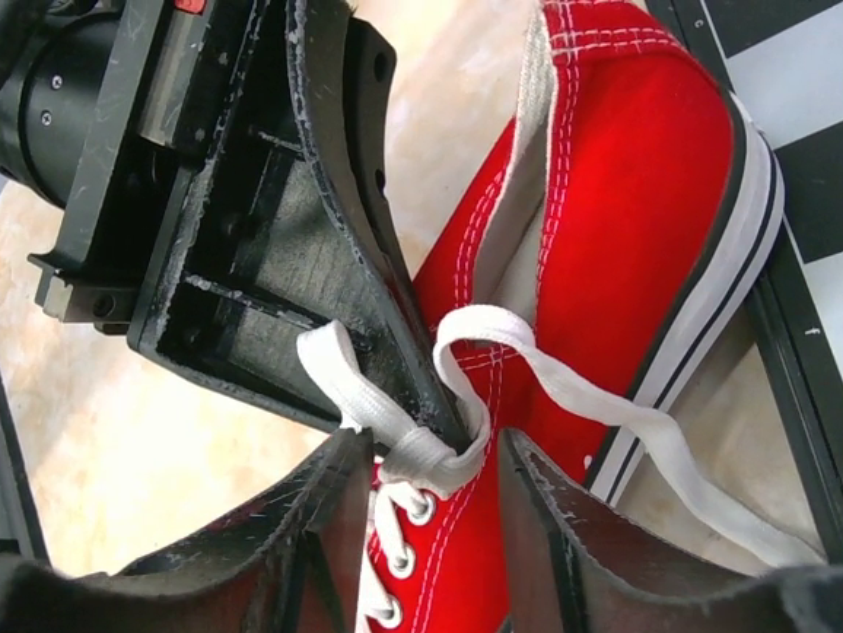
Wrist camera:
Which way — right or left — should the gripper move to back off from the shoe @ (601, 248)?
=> left
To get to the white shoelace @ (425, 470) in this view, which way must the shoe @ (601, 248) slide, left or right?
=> left
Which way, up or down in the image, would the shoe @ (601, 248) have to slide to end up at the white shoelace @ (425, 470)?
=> down
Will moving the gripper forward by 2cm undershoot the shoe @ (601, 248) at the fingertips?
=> yes
